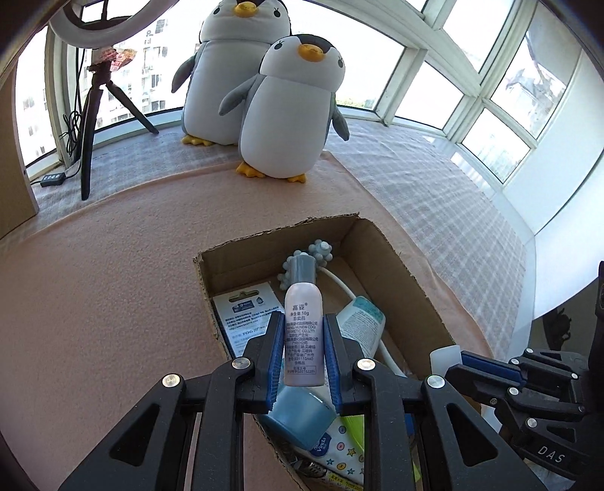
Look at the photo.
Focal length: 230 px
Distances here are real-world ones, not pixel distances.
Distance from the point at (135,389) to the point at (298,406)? Around 14.2 centimetres.
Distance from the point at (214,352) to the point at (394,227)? Around 30.0 centimetres.
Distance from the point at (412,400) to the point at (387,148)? Around 62.5 centimetres.
